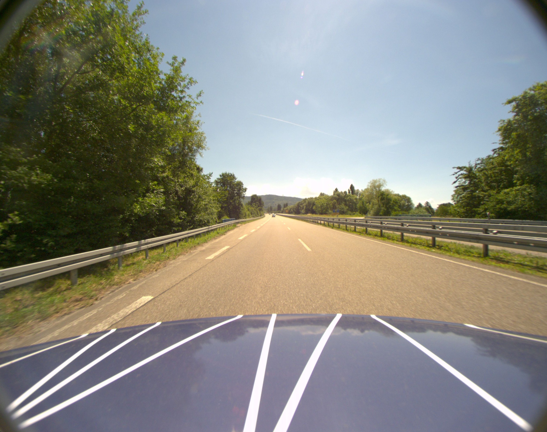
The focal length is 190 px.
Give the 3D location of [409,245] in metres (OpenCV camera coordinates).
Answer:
(6.34, 1.30, 9.03)

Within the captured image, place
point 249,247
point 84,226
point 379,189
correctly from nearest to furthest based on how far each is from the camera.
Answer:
point 84,226 → point 249,247 → point 379,189

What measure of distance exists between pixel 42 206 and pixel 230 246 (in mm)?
6747

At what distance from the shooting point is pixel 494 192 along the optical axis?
2085cm

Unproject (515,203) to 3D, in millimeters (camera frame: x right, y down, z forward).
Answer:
(22276, -1320, 17769)

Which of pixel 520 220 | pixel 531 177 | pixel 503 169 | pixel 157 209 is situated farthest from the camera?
pixel 503 169

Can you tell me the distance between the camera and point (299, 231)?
17.6 m

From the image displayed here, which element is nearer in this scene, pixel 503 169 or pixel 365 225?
pixel 365 225

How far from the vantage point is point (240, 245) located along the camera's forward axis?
1065 centimetres

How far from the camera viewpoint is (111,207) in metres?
6.65

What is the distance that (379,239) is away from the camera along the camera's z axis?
11.3 m

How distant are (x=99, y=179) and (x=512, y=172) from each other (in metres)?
35.4

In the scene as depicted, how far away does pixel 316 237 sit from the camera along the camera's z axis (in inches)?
501

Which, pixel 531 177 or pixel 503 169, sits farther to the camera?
pixel 503 169

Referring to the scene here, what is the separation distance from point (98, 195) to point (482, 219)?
28946mm

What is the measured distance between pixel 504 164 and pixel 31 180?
3606cm

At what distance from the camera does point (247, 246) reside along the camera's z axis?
10.5m

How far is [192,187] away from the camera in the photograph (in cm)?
1317

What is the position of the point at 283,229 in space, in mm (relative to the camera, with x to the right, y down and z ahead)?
(973, 1237, 20819)

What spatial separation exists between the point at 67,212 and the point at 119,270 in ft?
6.86

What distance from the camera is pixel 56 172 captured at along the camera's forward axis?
5.50 meters

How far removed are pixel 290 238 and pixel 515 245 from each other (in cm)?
963

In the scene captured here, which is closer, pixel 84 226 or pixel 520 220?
pixel 84 226
